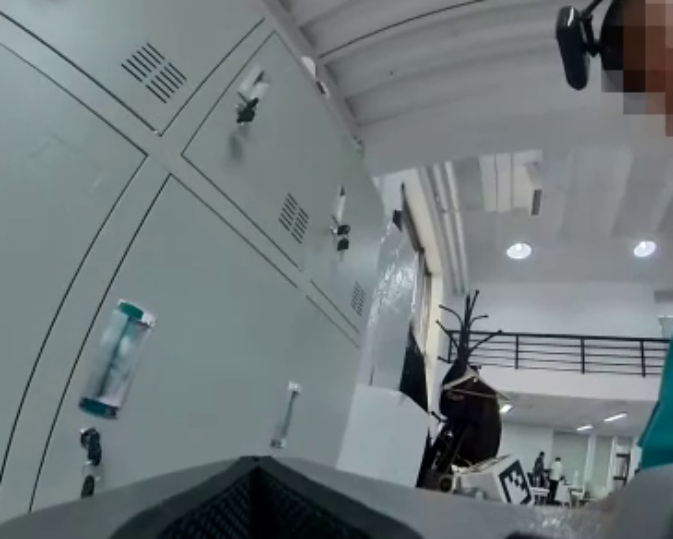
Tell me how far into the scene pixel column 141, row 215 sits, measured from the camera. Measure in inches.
Approx. 8.9 inches.

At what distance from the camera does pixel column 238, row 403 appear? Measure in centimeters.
Approx. 31.3 centimeters.

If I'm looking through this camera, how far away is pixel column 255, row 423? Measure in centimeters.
Approx. 33.6 centimeters.

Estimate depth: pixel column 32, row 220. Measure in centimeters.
Approx. 13.5 centimeters.

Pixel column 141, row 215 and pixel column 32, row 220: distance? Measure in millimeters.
Approx. 101 millimeters.

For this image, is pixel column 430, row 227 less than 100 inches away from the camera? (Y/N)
N.

